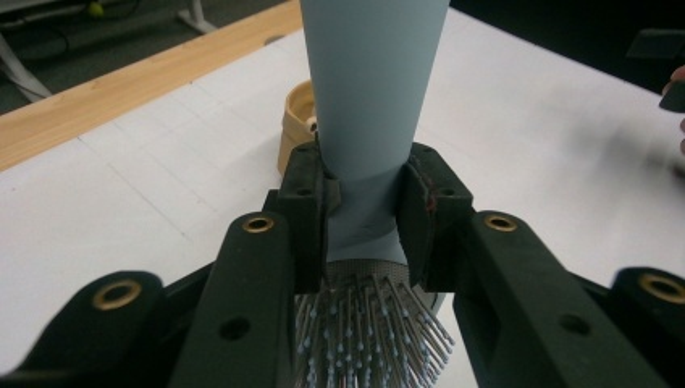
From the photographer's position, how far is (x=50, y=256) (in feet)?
0.799

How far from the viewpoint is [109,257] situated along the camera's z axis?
0.248 meters

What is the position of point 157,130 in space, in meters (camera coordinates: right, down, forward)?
(-0.175, -0.061, 0.329)

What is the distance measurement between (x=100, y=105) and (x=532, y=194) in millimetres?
446

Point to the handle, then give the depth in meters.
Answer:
[367, 89], 0.073 meters

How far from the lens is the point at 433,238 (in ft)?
0.255

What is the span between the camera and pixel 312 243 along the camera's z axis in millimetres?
78

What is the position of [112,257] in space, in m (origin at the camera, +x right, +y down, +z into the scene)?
(-0.165, 0.045, 0.248)

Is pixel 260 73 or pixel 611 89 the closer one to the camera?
pixel 260 73

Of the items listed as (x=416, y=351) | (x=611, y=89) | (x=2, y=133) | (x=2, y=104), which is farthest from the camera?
(x=2, y=104)

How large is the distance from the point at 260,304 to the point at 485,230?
0.046 m

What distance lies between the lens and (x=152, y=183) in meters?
0.291

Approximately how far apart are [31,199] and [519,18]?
73.4 centimetres

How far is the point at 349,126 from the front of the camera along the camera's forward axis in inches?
3.18

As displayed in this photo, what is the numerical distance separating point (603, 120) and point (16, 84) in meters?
1.784

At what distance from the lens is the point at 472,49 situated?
483 millimetres

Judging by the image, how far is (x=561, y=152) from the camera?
0.372 metres
